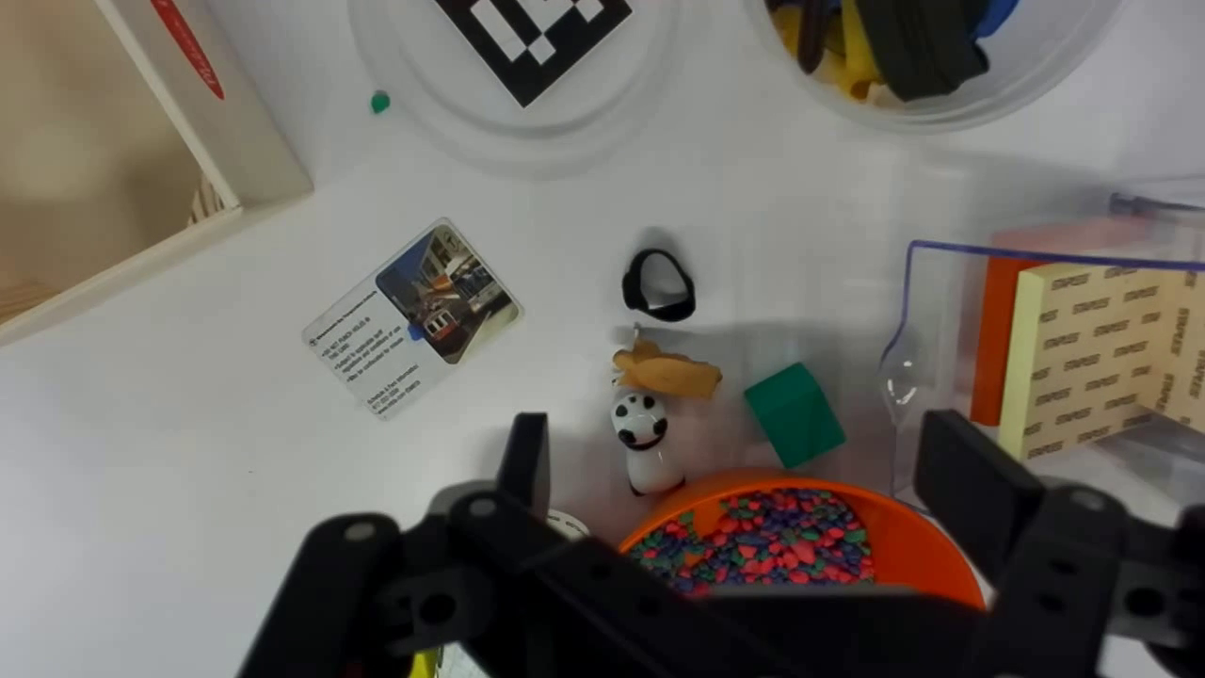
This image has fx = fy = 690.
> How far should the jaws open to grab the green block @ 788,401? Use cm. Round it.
about 3 centimetres
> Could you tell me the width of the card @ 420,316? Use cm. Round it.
about 5 centimetres
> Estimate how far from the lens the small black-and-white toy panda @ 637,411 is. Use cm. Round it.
about 30 centimetres
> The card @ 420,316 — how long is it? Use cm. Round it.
about 9 centimetres
